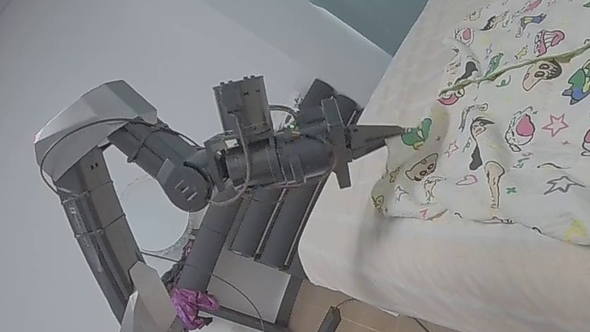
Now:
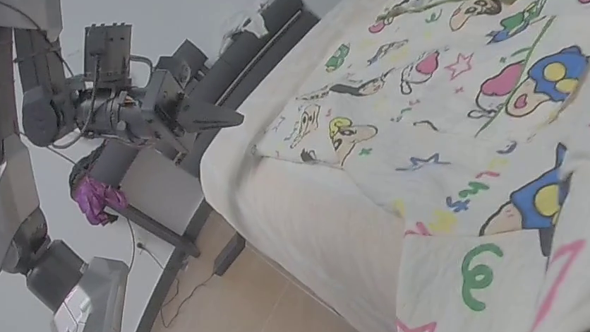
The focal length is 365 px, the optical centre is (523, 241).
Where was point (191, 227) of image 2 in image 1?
[281, 314]
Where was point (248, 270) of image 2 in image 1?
out of view
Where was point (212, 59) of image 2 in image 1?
hidden
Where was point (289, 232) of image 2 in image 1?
[439, 279]
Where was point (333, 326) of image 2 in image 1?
out of view
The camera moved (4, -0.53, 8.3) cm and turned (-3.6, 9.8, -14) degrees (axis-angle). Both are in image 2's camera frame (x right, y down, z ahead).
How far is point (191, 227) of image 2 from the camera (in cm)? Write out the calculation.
Same point in image 1: (281, 314)
Lens distortion: too large to triangulate
Depth: about 176.3 cm
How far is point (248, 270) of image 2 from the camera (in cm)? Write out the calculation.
Same point in image 1: out of view, so can't triangulate
Depth: about 120.7 cm
